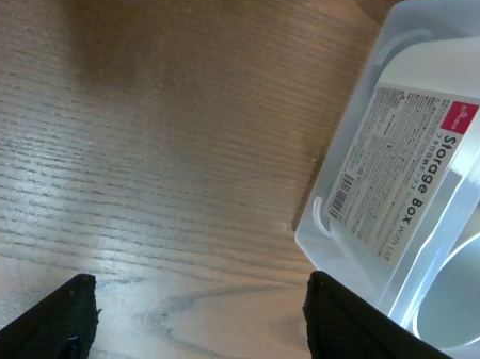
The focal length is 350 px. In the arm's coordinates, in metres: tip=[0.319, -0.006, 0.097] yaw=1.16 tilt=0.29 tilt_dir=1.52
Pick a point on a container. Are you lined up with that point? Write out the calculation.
Container: at (436, 117)
Going straight down, the gripper lands at: (143, 163)
Gap right in the image ~ 0.120 m
Gap up in the image ~ 0.036 m
Image right, in the arm's axes = (cos(yaw), sin(yaw)) = (cos(1.16), sin(1.16)) = (0.399, 0.917)
Image up, in the arm's axes = (-sin(yaw), cos(yaw)) = (-0.917, 0.399)
Move = gap right * image right + gap up * image up = 0.120 * (0.399, 0.917) + 0.036 * (-0.917, 0.399) = (0.015, 0.124) m
Goal = tip + move = (0.319, -0.006) + (0.015, 0.124) = (0.334, 0.118) m
Length of the move = sqrt(0.015**2 + 0.124**2) = 0.125 m
Lined up (within 0.02 m)? 0.125 >= 0.02, so no
